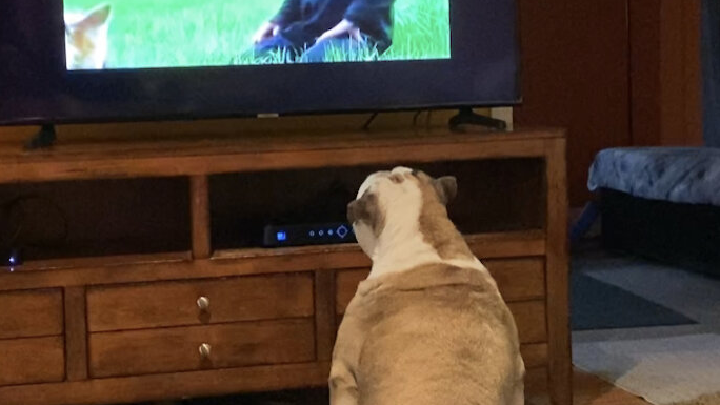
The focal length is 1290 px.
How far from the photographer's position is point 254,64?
2.96 m

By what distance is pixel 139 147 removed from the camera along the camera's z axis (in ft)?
9.02

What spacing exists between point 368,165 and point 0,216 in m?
0.86

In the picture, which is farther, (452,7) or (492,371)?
(452,7)

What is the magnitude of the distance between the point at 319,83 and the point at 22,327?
0.86 meters

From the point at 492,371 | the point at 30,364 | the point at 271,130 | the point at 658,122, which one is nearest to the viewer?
the point at 492,371

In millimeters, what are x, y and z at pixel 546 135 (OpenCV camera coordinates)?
(421, -152, 2886)

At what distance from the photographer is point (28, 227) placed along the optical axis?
10.1 ft

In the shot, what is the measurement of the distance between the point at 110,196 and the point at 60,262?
1.43 feet

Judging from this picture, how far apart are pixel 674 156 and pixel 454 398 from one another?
10.3 feet

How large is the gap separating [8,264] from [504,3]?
1283mm

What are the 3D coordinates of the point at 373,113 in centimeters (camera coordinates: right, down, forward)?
(3, -21, 306)

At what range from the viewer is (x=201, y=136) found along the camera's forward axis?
3138 millimetres

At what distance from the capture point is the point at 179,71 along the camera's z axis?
2.93 metres

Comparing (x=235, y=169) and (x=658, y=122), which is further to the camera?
(x=658, y=122)

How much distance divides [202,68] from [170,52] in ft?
0.27

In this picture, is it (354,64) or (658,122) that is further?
(658,122)

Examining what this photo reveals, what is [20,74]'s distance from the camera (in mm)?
2848

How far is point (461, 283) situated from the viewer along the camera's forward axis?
2.26m

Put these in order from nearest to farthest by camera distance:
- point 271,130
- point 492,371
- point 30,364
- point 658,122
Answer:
point 492,371
point 30,364
point 271,130
point 658,122

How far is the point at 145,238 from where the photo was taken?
3.01 metres

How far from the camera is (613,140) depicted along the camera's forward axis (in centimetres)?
612

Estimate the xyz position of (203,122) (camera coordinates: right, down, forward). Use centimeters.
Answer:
(-39, -20, 323)
